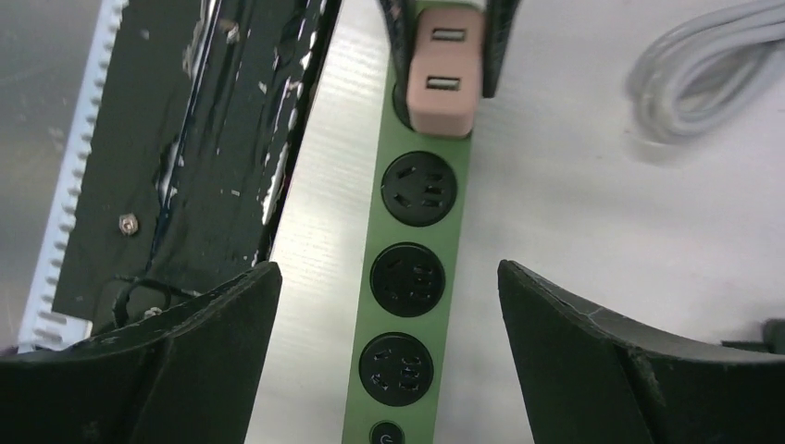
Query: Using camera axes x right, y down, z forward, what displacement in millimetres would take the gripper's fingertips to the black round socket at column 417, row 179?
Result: (15, -38, 43)
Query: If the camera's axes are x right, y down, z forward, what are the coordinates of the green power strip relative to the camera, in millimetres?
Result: (3, 72, 195)
